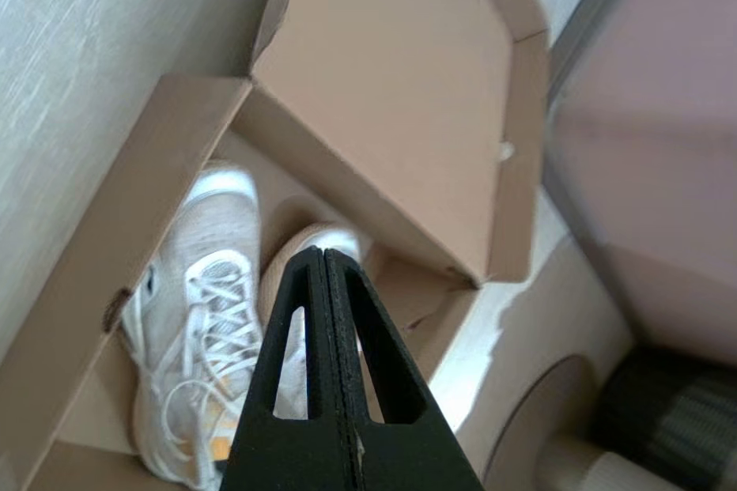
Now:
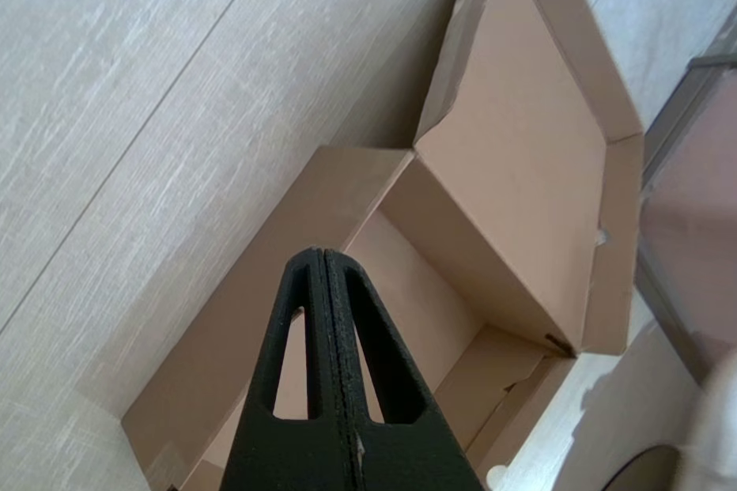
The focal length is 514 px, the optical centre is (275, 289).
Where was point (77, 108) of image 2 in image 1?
out of view
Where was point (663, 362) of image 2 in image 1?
[576, 276]
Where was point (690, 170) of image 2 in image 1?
[603, 71]
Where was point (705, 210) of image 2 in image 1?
[616, 115]
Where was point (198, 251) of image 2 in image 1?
[34, 185]
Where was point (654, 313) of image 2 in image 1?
[569, 226]
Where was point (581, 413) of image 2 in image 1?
[498, 333]
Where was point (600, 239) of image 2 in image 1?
[506, 152]
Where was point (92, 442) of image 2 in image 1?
out of view
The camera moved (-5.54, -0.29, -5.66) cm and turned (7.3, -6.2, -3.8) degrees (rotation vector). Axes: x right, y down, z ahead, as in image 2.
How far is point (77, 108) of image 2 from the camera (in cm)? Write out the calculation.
Match in image 1: out of view, so can't triangulate
Depth ~ 34.5 cm
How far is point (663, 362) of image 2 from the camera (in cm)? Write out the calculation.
Match in image 1: (576, 276)
Lens distortion: small
Without the rotation = (576, 276) rotated by (-7.3, 6.2, 3.8) degrees = (657, 367)
Shift in x = 657 - 663 = -6 px, too small to triangulate
Depth ~ 78.4 cm
